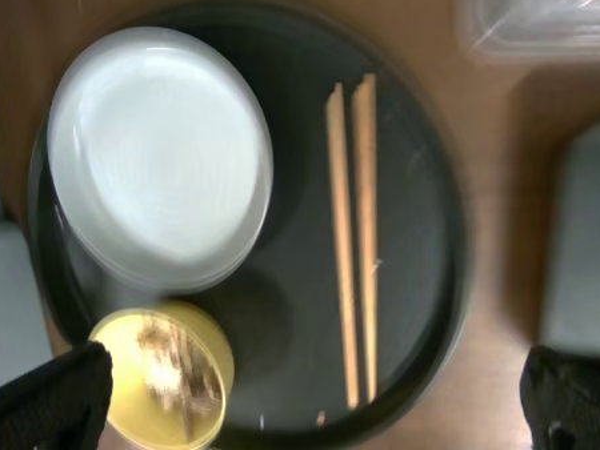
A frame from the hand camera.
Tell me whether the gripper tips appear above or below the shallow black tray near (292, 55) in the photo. In the photo, the gripper tips are below the shallow black tray near (292, 55).
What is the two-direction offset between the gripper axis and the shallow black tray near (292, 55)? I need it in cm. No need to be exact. To center the shallow black tray near (292, 55) on the tool axis, the gripper moves 2 cm left and 4 cm up.
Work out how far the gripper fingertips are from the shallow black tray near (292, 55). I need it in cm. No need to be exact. From the fingertips, the distance to the shallow black tray near (292, 55) comes to 25 cm.
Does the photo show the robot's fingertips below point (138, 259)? Yes.
